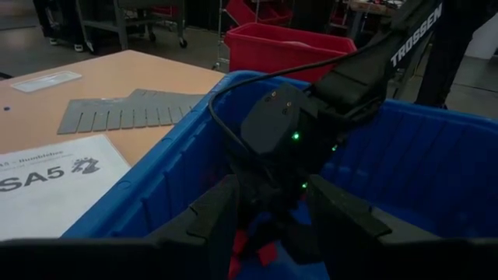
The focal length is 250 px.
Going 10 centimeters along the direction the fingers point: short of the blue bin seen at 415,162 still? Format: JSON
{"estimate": true}
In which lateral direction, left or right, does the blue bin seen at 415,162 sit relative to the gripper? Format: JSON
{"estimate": "right"}
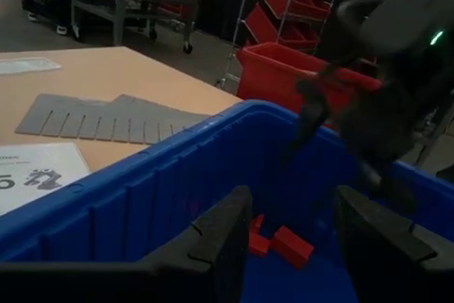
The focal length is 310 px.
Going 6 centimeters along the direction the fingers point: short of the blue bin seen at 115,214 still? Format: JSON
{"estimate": true}
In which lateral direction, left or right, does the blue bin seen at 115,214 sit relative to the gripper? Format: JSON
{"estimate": "left"}
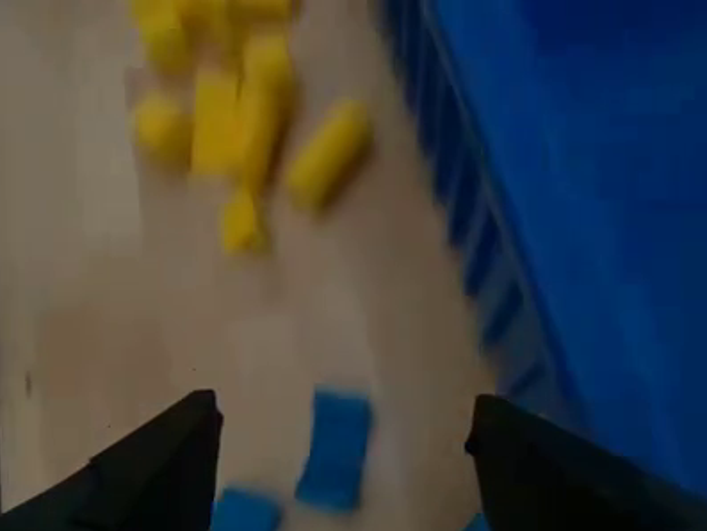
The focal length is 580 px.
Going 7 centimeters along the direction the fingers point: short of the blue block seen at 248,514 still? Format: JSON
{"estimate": true}
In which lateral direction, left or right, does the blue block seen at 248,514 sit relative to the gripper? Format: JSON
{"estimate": "left"}
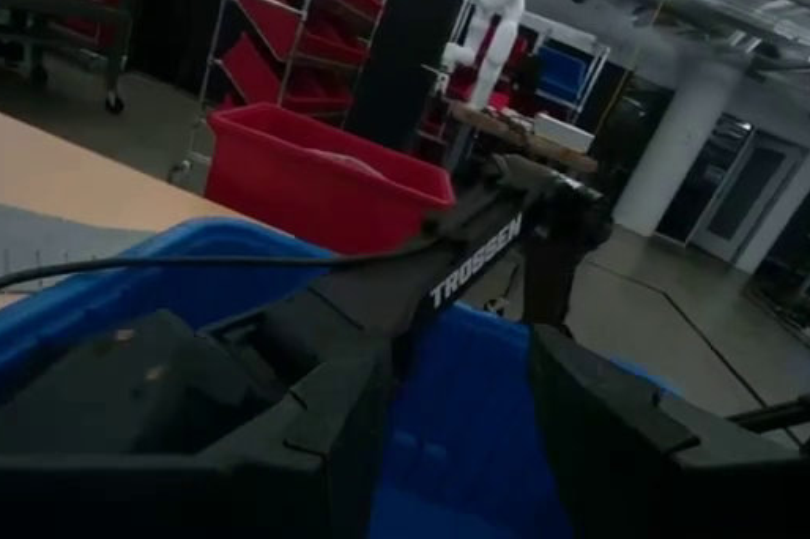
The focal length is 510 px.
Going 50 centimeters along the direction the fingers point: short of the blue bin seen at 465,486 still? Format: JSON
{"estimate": false}
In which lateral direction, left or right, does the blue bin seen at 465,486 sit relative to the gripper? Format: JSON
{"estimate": "right"}
